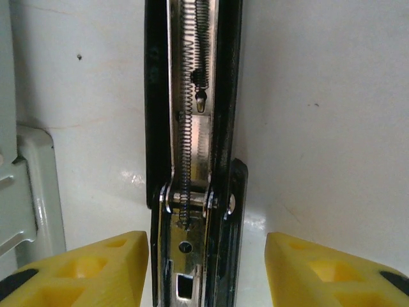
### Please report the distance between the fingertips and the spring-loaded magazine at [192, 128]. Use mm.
47 millimeters

